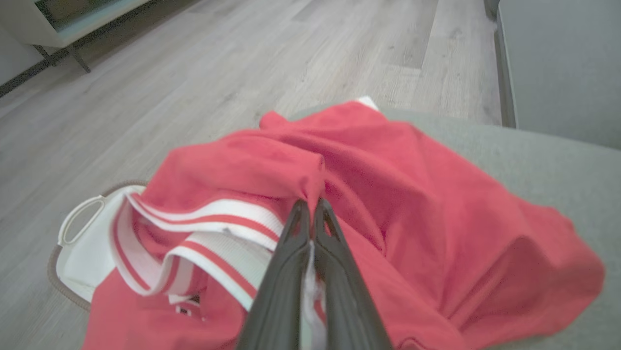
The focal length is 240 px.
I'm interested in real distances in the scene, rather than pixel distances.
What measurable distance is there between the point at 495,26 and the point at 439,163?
4.904 ft

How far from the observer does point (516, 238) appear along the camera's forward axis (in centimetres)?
12.1

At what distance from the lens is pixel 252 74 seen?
1.05m

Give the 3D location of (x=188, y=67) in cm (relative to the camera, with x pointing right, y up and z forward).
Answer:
(-57.6, 50.7, 114.1)

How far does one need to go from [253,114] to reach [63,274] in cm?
67.6

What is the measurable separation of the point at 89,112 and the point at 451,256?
136.7cm

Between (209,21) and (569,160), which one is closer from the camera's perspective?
(569,160)

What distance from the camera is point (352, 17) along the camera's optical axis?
1.32m

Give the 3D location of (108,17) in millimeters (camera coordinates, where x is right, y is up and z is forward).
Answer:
(-1024, 796, 1191)

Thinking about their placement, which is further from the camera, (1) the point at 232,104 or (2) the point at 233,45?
(2) the point at 233,45

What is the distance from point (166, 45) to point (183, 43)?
0.10 metres

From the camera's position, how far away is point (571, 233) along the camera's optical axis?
13.7 centimetres

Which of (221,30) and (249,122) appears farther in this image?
(221,30)

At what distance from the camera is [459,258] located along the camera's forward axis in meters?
0.14

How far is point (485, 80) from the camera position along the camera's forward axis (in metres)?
0.92

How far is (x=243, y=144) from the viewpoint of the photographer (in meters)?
0.14

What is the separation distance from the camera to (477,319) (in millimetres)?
132

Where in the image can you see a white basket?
(77, 230)
